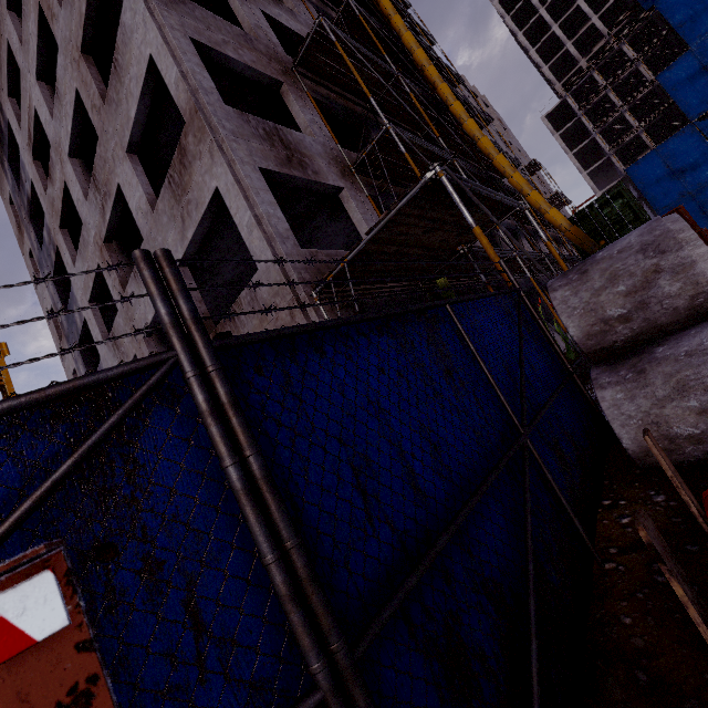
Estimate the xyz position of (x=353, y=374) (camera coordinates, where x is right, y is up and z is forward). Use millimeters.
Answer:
(-3, -103, 1786)

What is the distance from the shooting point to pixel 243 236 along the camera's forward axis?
7.45m

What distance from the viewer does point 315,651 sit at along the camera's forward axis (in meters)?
1.03

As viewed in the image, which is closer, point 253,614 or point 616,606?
point 253,614

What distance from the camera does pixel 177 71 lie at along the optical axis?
7.85 metres

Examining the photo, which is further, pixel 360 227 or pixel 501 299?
pixel 360 227

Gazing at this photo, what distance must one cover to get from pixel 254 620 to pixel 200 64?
10.9 metres

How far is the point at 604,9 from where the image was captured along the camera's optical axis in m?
54.4

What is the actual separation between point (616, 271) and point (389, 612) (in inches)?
151

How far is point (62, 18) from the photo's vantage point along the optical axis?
11.3 metres

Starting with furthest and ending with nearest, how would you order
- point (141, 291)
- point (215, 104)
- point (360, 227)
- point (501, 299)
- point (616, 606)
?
point (141, 291) → point (360, 227) → point (215, 104) → point (501, 299) → point (616, 606)

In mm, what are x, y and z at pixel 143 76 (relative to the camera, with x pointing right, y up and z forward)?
(-5255, 6911, 8828)

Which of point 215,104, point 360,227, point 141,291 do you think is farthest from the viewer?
point 141,291

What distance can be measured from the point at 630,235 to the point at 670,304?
863 millimetres

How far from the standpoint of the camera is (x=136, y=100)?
927cm

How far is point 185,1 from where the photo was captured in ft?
30.0

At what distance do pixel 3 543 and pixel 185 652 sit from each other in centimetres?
57

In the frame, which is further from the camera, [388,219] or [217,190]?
[217,190]

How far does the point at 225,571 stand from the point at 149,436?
49 cm

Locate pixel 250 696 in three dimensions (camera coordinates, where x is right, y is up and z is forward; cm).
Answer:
(-30, -99, 102)

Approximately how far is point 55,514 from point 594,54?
8357 centimetres

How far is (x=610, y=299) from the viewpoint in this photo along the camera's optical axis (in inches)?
141

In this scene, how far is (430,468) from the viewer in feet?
5.99
